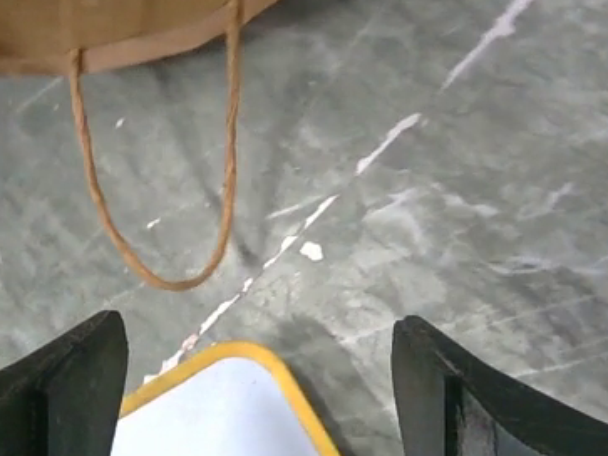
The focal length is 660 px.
the surface at (503, 124) observed depth = 22 cm
Distance (the surface at (503, 124), the surface at (285, 128)) = 8 cm
the surface at (196, 245) depth estimate = 27 cm
the surface at (565, 267) distance from lens = 22 cm
depth to the surface at (285, 128) = 25 cm
the surface at (15, 88) distance to camera = 31 cm
the surface at (476, 37) / the surface at (196, 245) distance = 13 cm
depth at the surface at (200, 47) = 27 cm
